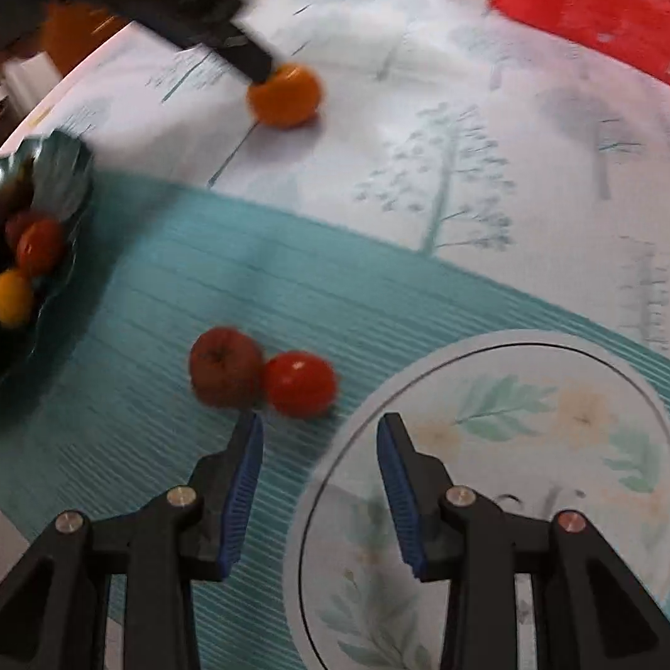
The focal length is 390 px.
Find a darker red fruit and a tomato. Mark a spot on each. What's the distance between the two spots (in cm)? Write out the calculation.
Darker red fruit: pixel (225, 367), depth: about 13.9 cm
Tomato: pixel (300, 384), depth: about 13.6 cm
Offset in the image plane: about 2.9 cm
Depth offset = 13.9 - 13.6 = 0.3 cm
Straight-line distance = sqrt(offset in the image plane^2 + depth offset^2) = sqrt(2.9^2 + 0.3^2) = 2.9 cm
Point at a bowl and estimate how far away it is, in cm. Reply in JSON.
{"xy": [66, 168], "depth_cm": 21.2}
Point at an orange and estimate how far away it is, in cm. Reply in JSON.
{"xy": [286, 95], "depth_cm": 19.1}
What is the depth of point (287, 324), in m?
0.170
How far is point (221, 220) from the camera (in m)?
0.196
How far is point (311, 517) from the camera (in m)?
0.139
